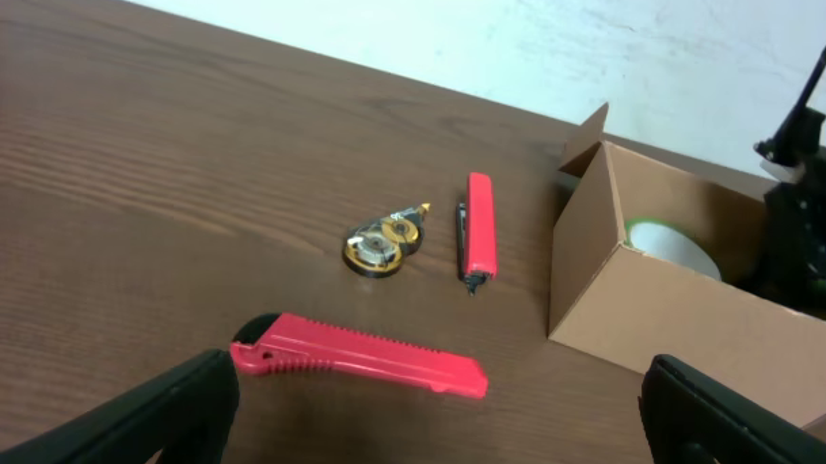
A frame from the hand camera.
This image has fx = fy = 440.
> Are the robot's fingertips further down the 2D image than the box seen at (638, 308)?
Yes.
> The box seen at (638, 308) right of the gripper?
Yes.
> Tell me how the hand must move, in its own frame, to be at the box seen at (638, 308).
Right by 5.0 inches, down by 3.8 inches, forward by 6.0 inches.
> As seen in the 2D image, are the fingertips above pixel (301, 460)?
Yes.
